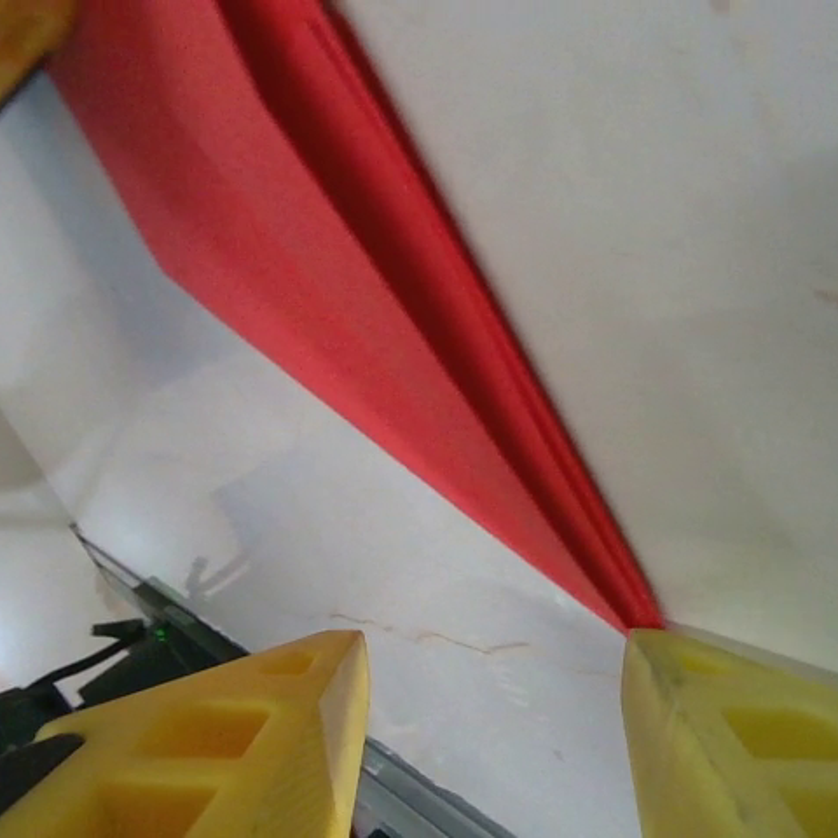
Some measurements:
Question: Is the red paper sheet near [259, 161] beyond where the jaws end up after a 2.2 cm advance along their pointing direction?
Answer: Yes.

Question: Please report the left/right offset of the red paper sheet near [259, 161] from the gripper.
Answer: To line the gripper up with the red paper sheet near [259, 161], it needs to move 36 mm to the left.

